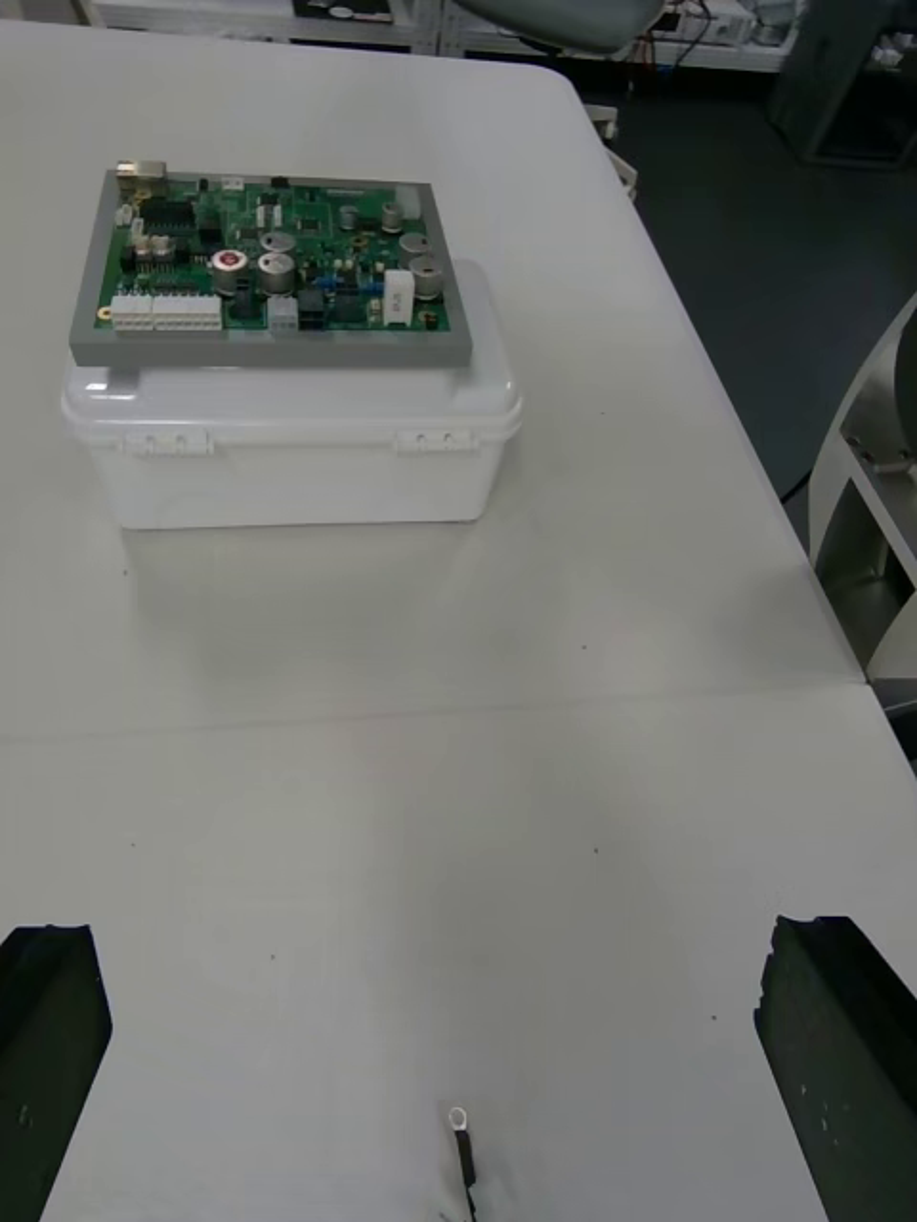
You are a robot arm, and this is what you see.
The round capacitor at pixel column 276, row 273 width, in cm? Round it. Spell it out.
two centimetres
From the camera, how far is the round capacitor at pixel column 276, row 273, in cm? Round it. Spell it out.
thirty-eight centimetres
